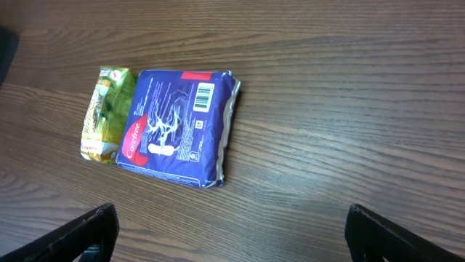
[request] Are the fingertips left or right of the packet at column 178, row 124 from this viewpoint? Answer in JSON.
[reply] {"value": "right"}
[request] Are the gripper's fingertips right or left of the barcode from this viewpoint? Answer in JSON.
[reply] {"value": "right"}
